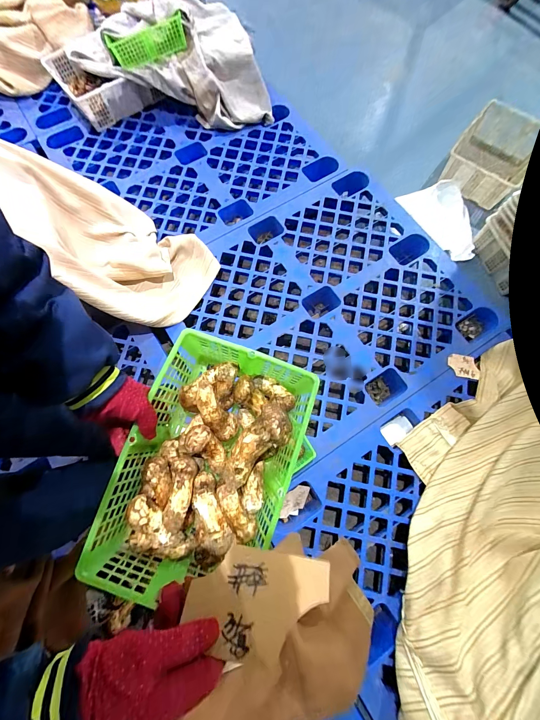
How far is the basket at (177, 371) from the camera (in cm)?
41.7
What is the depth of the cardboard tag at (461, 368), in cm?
104.5
